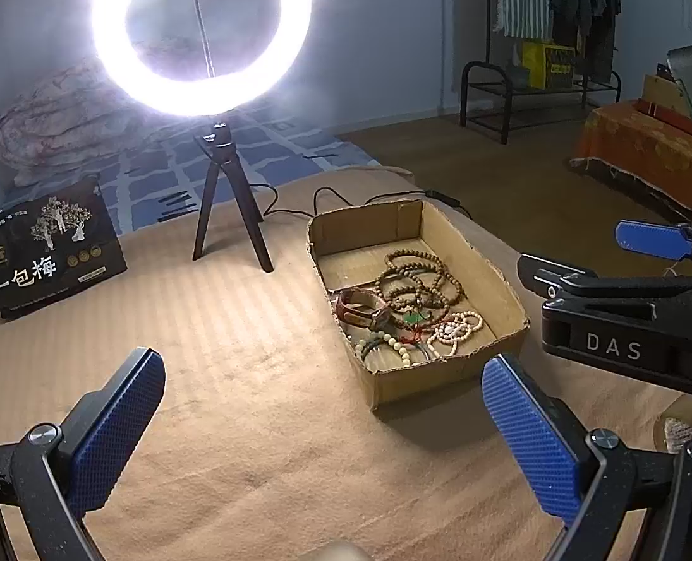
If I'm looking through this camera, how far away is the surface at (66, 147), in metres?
0.894m
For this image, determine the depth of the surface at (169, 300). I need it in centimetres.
47.0cm
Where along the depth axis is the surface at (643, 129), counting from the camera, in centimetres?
115.0cm
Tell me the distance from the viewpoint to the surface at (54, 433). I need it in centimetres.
6.2cm
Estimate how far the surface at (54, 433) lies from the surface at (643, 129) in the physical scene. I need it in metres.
1.789m
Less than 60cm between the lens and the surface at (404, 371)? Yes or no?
yes
